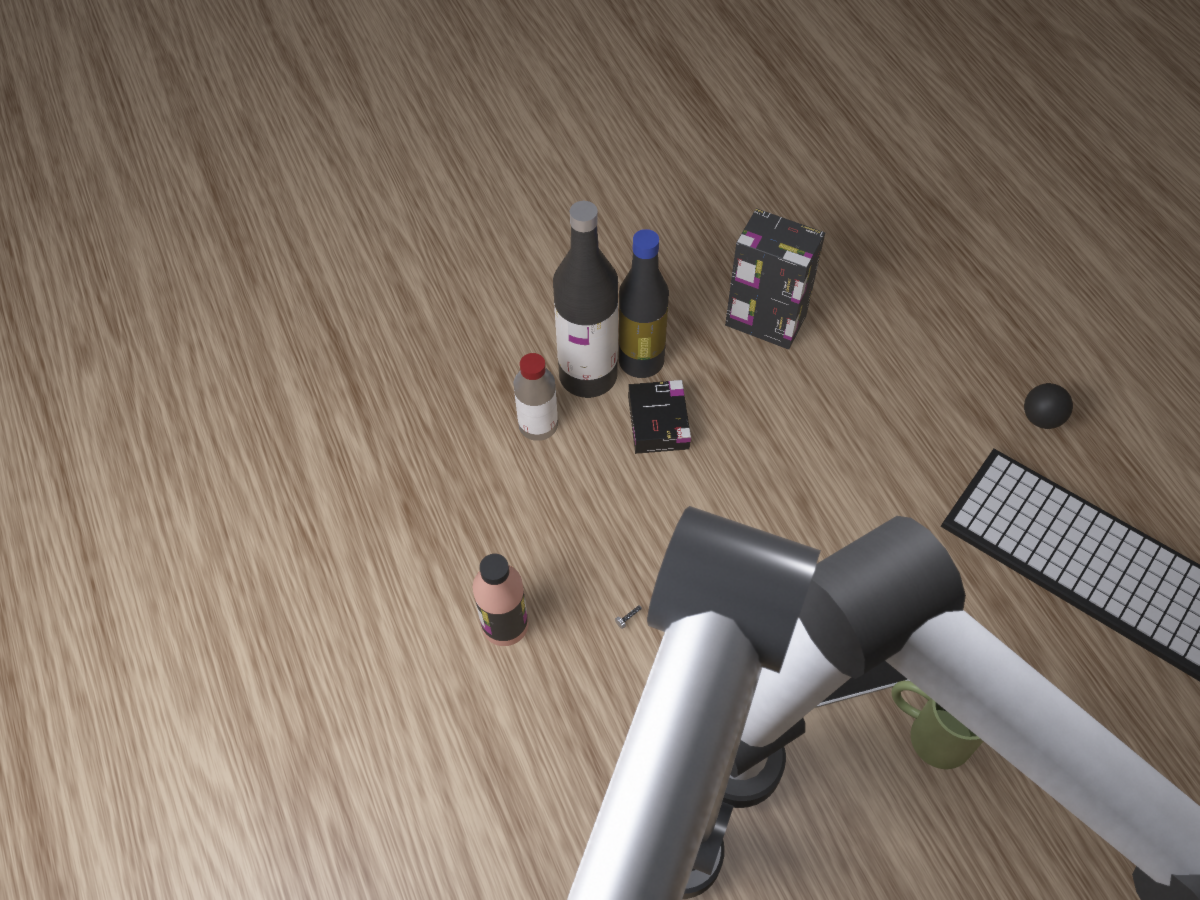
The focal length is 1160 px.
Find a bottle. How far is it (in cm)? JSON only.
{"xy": [586, 310], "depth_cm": 133.6}
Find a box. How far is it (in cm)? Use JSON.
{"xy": [773, 277], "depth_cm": 142.6}
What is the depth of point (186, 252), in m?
1.622
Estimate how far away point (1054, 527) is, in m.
1.365
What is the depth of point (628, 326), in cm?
142.1
